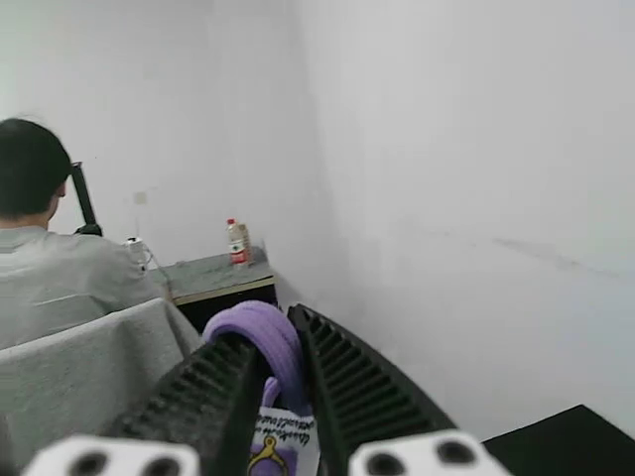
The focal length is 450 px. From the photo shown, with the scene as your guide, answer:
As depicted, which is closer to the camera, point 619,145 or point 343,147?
point 619,145

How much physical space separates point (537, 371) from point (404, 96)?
622 mm

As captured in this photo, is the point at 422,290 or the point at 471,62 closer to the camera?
the point at 471,62

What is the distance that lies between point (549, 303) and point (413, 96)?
514mm

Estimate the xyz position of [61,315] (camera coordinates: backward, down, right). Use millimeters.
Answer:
(-852, 155, -472)

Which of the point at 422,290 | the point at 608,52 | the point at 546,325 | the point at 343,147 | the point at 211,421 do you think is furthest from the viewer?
the point at 343,147

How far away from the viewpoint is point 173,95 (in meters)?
1.866

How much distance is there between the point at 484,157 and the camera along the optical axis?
779 millimetres

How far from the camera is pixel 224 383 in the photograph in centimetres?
9.6

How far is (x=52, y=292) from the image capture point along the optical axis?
0.873 meters

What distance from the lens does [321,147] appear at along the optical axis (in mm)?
1693

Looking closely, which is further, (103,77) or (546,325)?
(103,77)

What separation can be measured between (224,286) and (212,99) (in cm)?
78.5

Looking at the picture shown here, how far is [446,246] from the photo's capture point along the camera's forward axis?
3.130ft

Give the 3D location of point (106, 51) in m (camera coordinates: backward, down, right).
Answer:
(-1.808, -0.734, -0.819)

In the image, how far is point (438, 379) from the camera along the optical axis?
111.0 centimetres

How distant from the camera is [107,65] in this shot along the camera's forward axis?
181.7cm

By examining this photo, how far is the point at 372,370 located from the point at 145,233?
6.560 ft

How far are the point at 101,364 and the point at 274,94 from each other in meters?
1.308

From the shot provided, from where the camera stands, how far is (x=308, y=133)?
5.838 ft

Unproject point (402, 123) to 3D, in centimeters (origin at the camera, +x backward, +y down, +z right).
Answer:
(-104.5, -25.7, 21.3)

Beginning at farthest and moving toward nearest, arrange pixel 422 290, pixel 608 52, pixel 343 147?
pixel 343 147
pixel 422 290
pixel 608 52

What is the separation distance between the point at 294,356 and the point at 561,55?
0.635 metres
